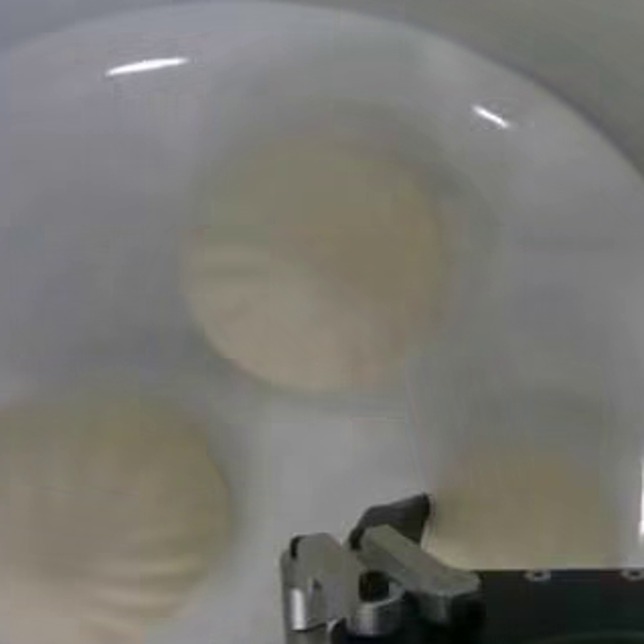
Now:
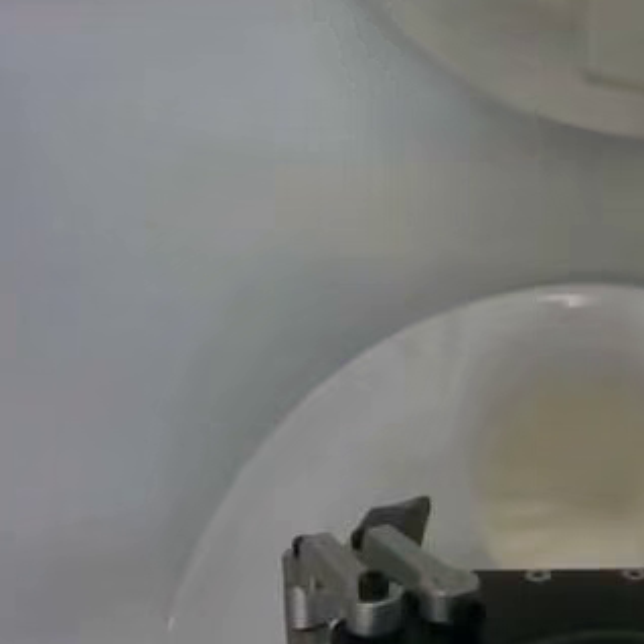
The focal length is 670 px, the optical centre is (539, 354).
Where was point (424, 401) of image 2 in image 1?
[137, 126]
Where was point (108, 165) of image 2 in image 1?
out of view
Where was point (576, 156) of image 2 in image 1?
out of view
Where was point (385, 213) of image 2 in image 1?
out of view
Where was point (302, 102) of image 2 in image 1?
out of view
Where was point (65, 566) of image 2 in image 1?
out of view
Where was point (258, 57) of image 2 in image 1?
out of view
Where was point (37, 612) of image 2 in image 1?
out of view
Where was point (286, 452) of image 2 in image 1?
out of view
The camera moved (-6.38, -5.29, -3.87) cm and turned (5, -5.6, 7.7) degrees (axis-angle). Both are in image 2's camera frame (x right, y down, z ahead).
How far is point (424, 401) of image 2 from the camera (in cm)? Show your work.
Match in image 1: (137, 126)
Lens distortion: small
With the camera's turn undone = (137, 126) rotated by (-5, 5.6, -7.7) degrees = (208, 246)
Shift in x = 208 - 424 = -216 px
Pixels from centre = 208 - 539 = -331 px
Depth = (focal length * move right - pixels from centre * move ahead) / shift = (670 * (-6.38) - (-331) * (-3.87)) / (-216) = (-4274.6 - 1280.97) / (-216) = -5555.57 / (-216) = 25.7 cm
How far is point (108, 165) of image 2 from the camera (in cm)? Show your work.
Match in image 1: out of view, so can't triangulate
Estimated depth ≈ 25.3 cm
